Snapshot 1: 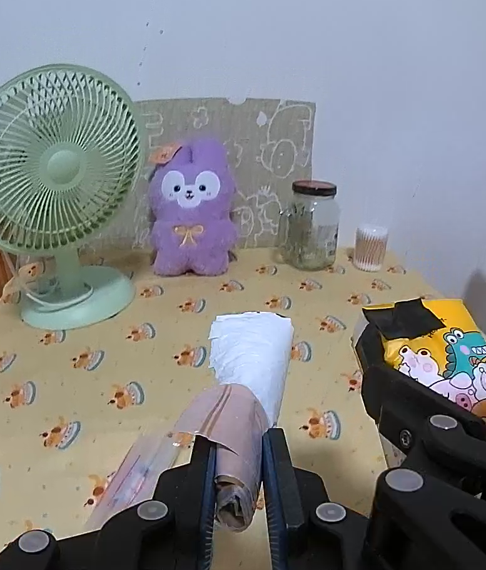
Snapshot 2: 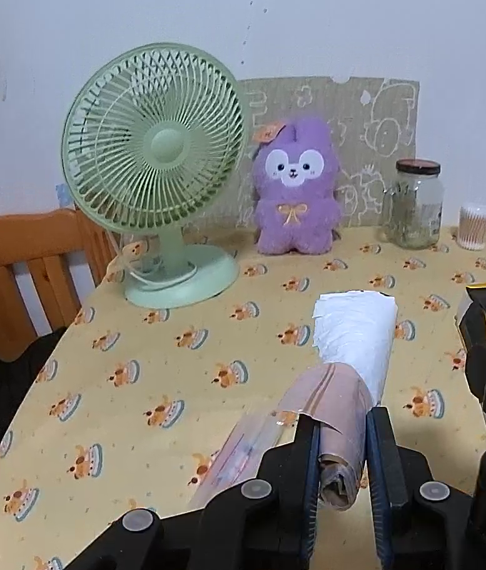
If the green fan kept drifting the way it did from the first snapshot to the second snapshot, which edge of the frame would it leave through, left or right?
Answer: Right.
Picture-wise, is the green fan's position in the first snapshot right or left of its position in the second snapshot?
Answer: Left.
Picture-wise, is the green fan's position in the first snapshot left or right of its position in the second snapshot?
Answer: Left.
